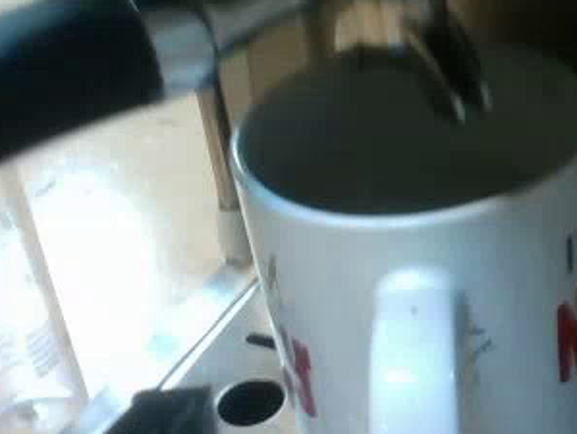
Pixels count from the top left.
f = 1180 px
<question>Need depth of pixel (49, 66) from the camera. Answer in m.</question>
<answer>0.207 m</answer>
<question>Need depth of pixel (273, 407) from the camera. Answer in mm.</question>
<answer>329 mm</answer>
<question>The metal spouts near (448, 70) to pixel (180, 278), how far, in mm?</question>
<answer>255 mm</answer>
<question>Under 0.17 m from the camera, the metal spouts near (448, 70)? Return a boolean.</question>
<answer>false</answer>
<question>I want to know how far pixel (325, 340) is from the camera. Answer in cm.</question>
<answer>25.6 cm</answer>
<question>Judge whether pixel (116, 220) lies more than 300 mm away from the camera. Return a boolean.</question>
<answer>true</answer>
